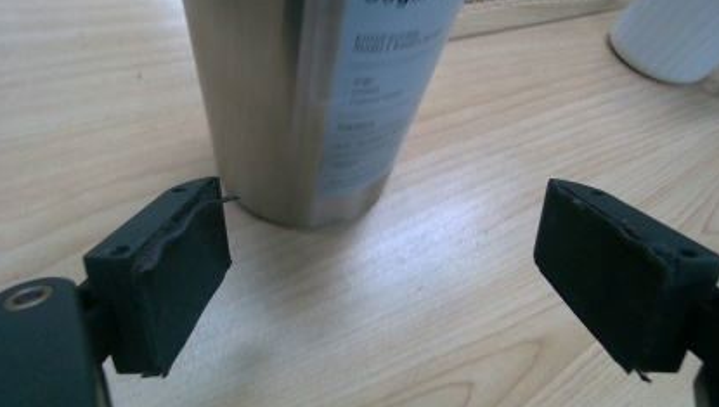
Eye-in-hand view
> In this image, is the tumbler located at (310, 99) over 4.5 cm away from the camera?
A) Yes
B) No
A) Yes
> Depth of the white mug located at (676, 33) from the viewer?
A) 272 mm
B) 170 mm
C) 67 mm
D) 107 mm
A) 272 mm
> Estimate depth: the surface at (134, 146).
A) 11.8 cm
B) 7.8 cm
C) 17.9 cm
C) 17.9 cm
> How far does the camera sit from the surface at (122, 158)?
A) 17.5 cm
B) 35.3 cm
A) 17.5 cm
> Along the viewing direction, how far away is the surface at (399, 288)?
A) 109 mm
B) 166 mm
B) 166 mm
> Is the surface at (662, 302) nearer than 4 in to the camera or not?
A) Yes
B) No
A) Yes
